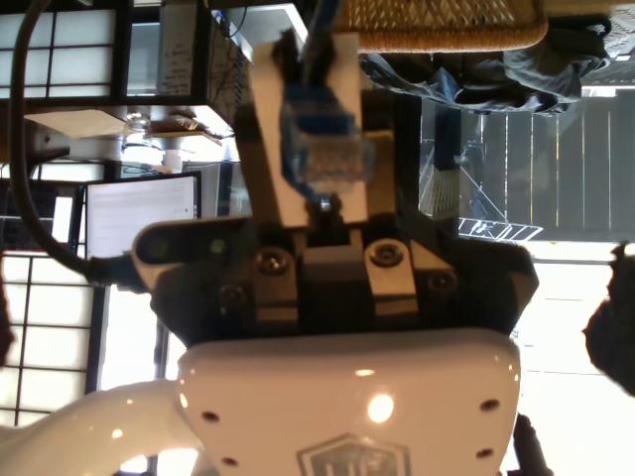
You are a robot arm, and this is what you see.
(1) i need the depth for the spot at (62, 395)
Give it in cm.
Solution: 272.6 cm or so.
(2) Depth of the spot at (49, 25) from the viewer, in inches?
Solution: About 102.4 in from the camera.
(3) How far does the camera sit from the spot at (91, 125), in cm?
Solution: The depth is 192.5 cm.
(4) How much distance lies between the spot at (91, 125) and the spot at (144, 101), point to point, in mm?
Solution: Looks like 300 mm.
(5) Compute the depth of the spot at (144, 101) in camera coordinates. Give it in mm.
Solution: 1725 mm or so.
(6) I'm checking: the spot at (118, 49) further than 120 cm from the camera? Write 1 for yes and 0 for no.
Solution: 1
